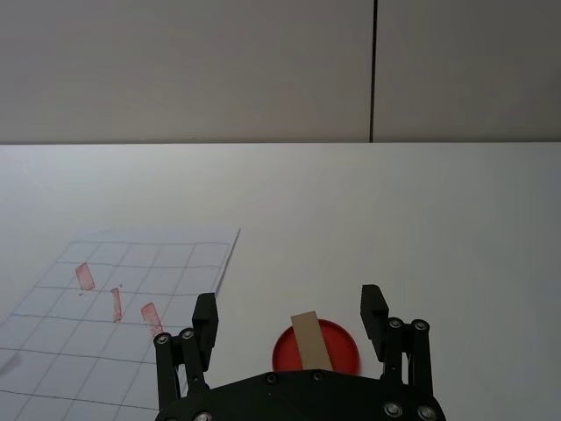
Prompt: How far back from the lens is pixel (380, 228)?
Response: 0.360m

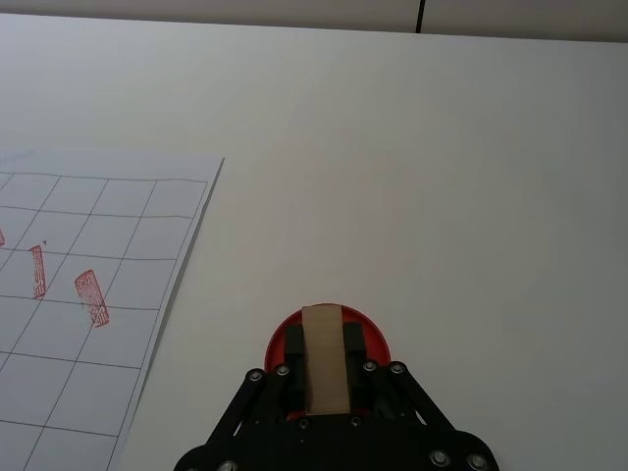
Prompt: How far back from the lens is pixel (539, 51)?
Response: 0.334m

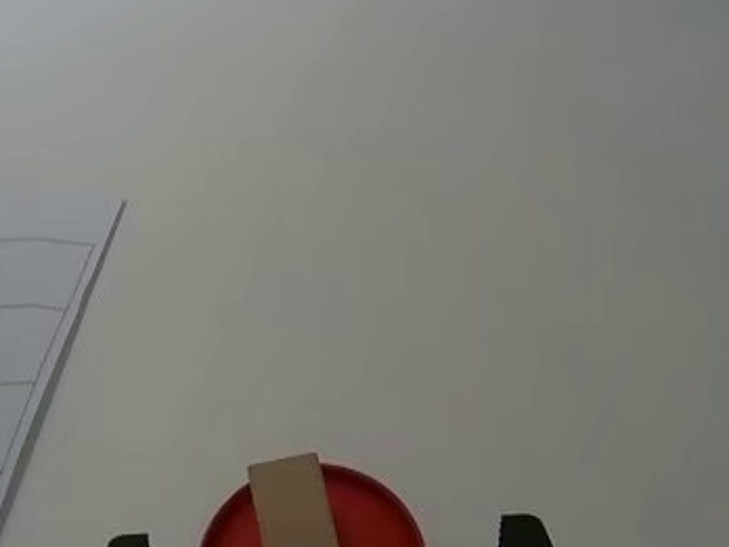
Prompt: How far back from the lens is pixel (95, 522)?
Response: 0.242m

